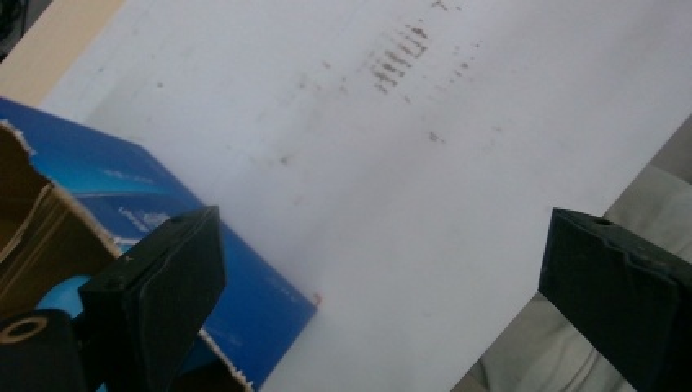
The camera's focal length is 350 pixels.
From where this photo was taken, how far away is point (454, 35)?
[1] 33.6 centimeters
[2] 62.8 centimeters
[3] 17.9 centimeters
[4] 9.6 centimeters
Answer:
[1]
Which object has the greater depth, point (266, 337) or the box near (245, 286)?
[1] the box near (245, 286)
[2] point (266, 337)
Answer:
[1]
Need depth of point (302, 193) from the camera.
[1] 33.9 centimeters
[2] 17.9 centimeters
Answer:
[1]
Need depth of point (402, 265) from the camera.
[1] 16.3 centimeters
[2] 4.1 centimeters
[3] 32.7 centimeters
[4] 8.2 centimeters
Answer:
[3]
